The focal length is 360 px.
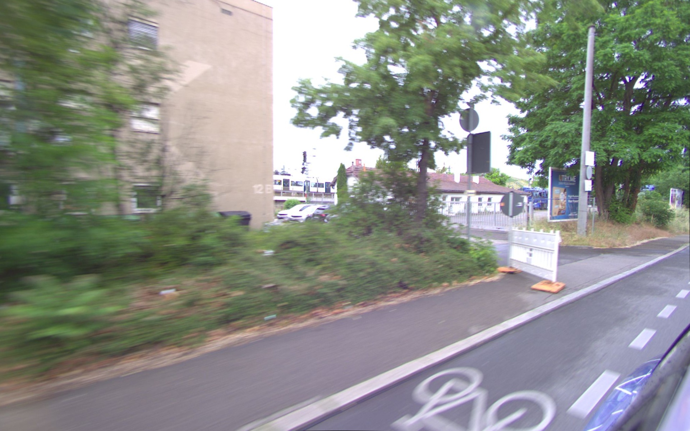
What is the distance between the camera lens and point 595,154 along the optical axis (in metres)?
16.1

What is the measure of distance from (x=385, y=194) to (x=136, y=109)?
7.78 meters

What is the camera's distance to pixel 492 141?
8771 mm

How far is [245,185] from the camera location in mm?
16375

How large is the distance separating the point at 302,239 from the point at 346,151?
386cm

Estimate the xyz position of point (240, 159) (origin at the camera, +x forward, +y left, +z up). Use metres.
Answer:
(16.20, 4.52, 2.27)

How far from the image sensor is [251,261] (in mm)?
5397

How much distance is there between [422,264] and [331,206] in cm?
504

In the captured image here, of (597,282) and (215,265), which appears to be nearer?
(215,265)

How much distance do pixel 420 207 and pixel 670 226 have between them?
2755 centimetres

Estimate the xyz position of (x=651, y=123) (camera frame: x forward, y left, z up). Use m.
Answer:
(17.80, -15.52, 4.24)

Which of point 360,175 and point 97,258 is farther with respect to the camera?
point 360,175

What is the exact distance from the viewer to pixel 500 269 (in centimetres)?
872

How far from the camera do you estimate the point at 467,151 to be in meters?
9.33

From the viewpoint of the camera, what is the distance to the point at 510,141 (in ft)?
74.8

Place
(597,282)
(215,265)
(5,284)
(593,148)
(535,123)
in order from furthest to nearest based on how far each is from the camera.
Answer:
(535,123) → (593,148) → (597,282) → (215,265) → (5,284)

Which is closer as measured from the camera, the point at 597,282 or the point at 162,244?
the point at 162,244

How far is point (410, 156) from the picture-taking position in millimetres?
9929

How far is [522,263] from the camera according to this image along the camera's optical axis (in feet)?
28.1

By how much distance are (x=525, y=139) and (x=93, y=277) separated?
23.6 m

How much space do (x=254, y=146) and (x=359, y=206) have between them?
25.9 feet

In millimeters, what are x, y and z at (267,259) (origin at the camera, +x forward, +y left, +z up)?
(5566, 1141, -727)

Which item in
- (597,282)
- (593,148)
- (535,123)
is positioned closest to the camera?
(597,282)
